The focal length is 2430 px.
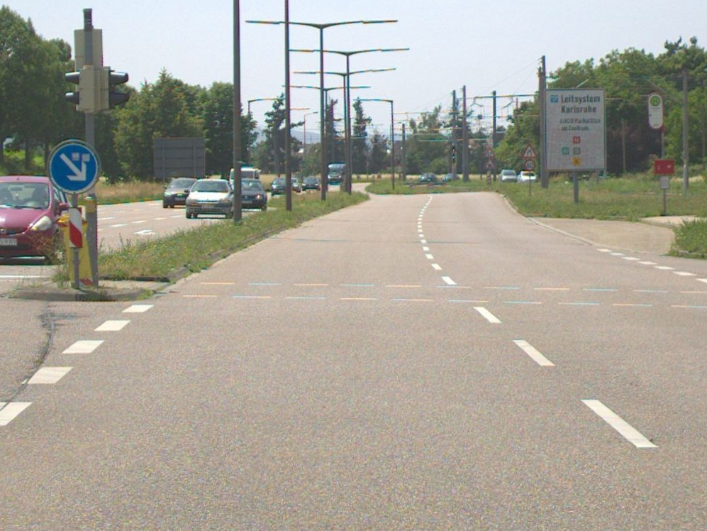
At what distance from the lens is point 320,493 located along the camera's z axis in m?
11.8

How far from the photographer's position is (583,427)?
1505 centimetres

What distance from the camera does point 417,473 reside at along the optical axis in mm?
12503

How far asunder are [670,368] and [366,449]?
6.58m

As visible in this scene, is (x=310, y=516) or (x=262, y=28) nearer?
(x=310, y=516)

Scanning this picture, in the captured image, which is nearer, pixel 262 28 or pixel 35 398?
pixel 35 398

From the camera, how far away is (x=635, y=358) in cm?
2037

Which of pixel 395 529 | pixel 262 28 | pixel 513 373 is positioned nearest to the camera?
pixel 395 529

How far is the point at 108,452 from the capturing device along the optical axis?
13.5 meters

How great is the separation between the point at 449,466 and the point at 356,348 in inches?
338

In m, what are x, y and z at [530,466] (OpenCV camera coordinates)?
(0.94, 1.05, 12.88)

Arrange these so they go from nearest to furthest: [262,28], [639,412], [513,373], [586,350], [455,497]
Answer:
[455,497], [639,412], [513,373], [586,350], [262,28]

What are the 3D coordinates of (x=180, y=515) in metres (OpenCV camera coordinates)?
(-0.78, 1.12, 11.00)

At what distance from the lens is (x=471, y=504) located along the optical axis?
1135 cm

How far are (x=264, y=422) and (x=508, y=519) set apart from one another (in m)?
4.40

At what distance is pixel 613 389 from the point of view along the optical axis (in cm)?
1774

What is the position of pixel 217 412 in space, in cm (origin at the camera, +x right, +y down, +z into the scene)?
(-89, 95, 1586)

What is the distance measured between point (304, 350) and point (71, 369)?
249 centimetres

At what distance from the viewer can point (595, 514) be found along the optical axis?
36.5 ft

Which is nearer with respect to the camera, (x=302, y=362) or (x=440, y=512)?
(x=440, y=512)

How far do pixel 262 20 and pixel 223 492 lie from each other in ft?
171

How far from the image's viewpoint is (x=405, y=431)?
14.7 metres

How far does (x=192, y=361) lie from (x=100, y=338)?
271 cm
